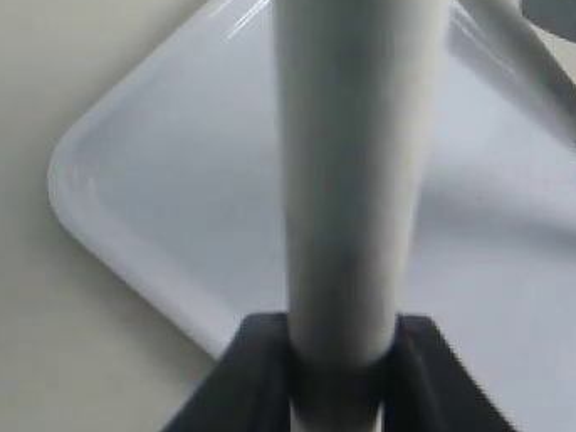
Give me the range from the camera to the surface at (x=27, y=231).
32.7 cm.
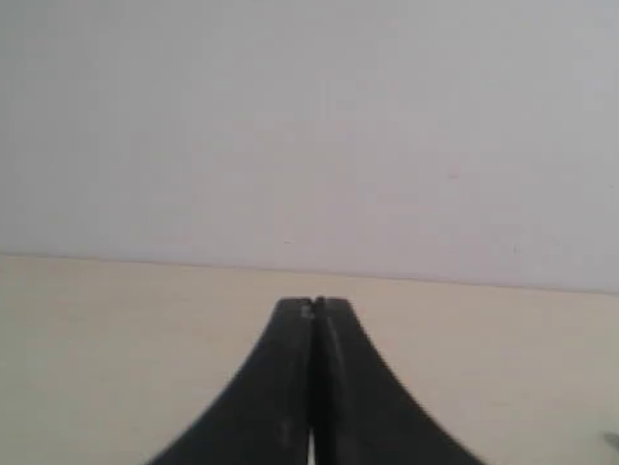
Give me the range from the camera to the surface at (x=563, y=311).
67.5 cm.
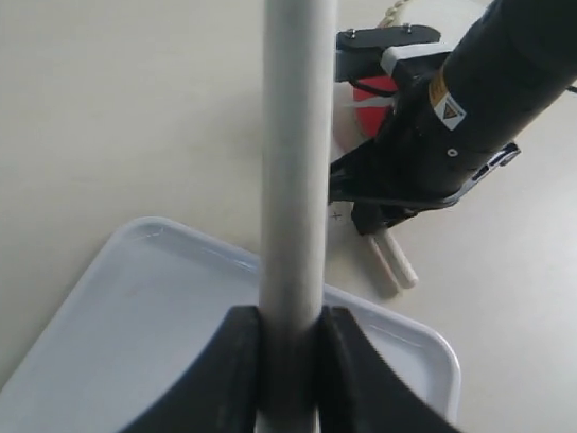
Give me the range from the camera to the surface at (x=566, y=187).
48.3 cm.
